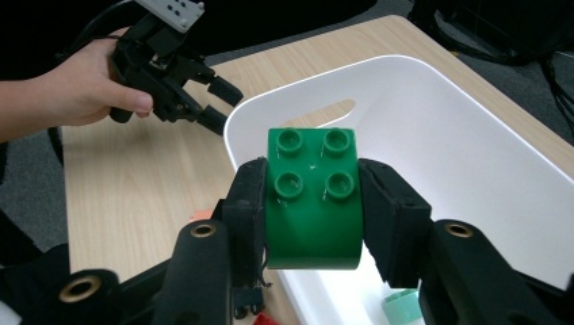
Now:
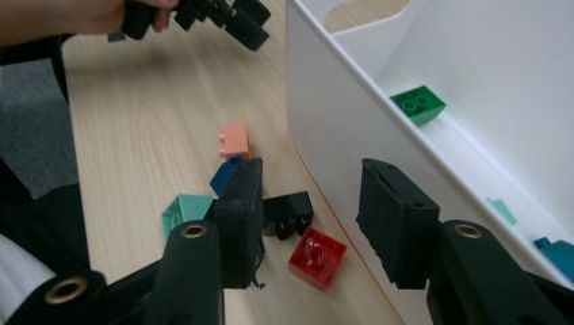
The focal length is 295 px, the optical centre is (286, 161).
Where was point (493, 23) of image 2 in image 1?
[422, 133]
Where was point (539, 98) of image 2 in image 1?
[459, 200]
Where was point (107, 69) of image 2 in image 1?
[100, 144]
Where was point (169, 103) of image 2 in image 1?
[152, 180]
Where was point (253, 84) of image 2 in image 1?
[227, 160]
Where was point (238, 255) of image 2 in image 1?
on the gripper
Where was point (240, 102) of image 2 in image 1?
[214, 179]
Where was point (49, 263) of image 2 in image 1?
out of view
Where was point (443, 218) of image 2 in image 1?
on the gripper
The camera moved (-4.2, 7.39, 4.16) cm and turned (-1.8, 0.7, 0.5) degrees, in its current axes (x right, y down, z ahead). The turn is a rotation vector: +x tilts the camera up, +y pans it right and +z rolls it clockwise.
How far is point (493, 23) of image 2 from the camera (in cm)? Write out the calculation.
Same point in image 1: (422, 133)
Lens distortion: small
With the camera's turn undone = (422, 133) rotated by (1.8, -0.7, -0.5) degrees = (418, 123)
Disparity in y = 123 - 23 = 100 px
Pixels from centre = 123 - 161 = -38 px
Depth = (focal length × move down - pixels from centre × move ahead) / disparity = (295 × 7.39 - (-38) × 4.16) / 100 = (2180.05 - (-158.08)) / 100 = 2338.13 / 100 = 23.4 cm
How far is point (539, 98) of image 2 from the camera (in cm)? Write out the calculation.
Same point in image 1: (459, 200)
Lens distortion: small
With the camera's turn undone = (459, 200) rotated by (1.8, -0.7, -0.5) degrees = (454, 189)
Disparity in y = 189 - 98 = 91 px
Pixels from centre = 189 - 161 = 28 px
Depth = (focal length × move down - pixels from centre × move ahead) / disparity = (295 × 7.39 - 28 × 4.16) / 91 = (2180.05 - 116.48) / 91 = 2063.57 / 91 = 22.7 cm
